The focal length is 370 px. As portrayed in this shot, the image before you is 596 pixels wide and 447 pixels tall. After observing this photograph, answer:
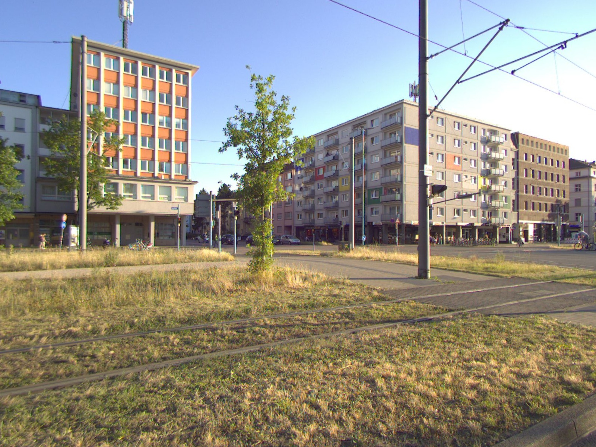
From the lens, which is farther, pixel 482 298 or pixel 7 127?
pixel 7 127

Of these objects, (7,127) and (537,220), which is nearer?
(7,127)

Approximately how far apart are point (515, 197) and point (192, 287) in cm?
7859

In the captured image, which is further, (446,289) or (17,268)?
(17,268)

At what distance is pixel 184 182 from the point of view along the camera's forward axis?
4653 cm

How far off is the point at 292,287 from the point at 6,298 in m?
6.63

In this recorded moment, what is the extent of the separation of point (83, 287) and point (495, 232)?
77751 mm

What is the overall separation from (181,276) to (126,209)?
117 ft

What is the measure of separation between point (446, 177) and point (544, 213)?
32.9m

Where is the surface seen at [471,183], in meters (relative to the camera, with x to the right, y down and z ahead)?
(29.99, -6.67, 65.57)

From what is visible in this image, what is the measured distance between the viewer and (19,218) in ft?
138

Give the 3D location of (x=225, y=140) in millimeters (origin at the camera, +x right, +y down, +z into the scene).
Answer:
(-1991, -2170, 9939)

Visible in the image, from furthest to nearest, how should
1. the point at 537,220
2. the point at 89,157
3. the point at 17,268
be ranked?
1. the point at 537,220
2. the point at 89,157
3. the point at 17,268

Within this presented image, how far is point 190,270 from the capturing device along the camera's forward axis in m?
11.8

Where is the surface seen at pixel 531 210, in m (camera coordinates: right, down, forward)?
(46.88, -2.50, 76.70)

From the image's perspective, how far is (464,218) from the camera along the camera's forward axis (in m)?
64.3

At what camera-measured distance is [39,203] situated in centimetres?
4326

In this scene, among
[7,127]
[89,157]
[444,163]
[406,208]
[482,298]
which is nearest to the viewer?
[482,298]

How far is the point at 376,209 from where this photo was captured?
59994 mm

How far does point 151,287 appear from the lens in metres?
9.39

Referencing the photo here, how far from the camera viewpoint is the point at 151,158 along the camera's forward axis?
4470 cm

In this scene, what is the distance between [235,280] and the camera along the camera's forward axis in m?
9.54

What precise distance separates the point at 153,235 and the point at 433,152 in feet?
147
